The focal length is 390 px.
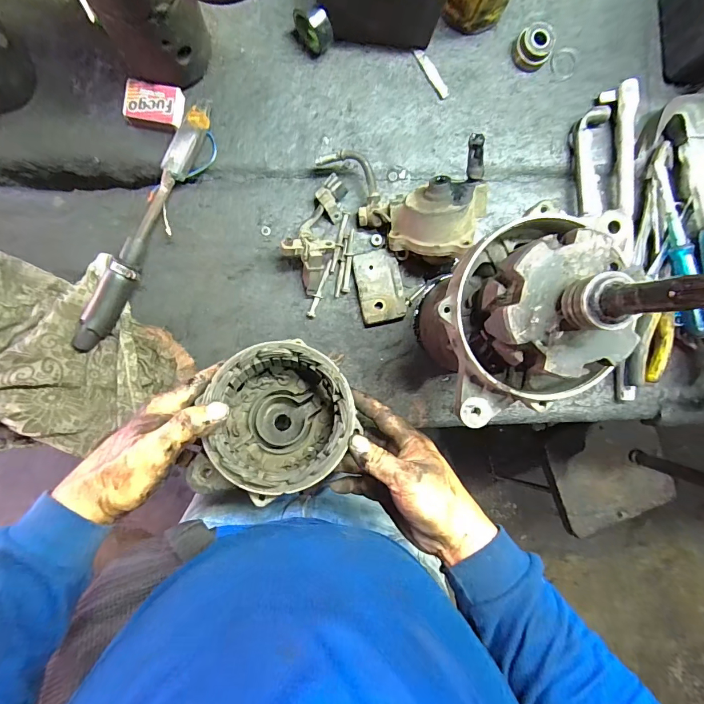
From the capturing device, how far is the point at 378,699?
0.20 metres

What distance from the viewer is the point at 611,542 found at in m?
1.35

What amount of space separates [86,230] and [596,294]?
0.47 meters

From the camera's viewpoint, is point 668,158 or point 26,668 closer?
point 26,668

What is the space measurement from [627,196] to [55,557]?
0.62 meters

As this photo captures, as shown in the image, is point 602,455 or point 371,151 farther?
point 602,455

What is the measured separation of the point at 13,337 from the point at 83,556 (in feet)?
0.83

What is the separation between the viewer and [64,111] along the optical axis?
0.41m

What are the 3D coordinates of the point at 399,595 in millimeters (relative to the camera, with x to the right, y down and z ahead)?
(31, 158, 253)

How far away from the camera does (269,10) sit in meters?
0.42

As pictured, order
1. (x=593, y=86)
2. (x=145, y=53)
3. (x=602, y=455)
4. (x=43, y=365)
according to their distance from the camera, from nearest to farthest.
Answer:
(x=145, y=53)
(x=43, y=365)
(x=593, y=86)
(x=602, y=455)

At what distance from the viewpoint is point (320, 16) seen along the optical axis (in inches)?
15.17

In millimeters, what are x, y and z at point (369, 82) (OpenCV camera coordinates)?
(19, -297, 431)

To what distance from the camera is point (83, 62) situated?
40.5 cm

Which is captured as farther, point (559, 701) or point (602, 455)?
point (602, 455)

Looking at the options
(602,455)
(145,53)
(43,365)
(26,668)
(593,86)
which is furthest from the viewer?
(602,455)

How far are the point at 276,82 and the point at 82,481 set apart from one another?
427 mm

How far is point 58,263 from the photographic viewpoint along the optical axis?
424mm

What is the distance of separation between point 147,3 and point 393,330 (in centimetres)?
35.9

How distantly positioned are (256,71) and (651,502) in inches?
41.62

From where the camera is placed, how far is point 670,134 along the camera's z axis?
17.79 inches

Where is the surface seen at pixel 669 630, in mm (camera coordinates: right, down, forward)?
(1124, 986, 1383)

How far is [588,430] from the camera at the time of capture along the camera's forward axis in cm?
81.1
